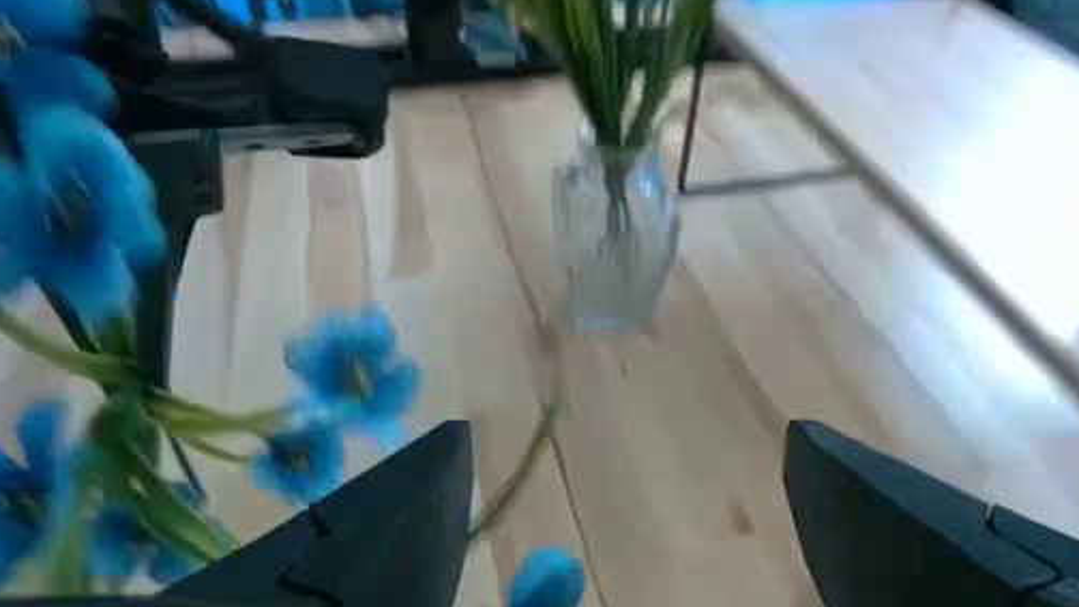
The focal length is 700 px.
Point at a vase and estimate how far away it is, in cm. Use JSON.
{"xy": [614, 194], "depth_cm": 38.0}
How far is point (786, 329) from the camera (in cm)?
45.7
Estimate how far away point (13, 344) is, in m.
0.419
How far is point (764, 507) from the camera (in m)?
0.361
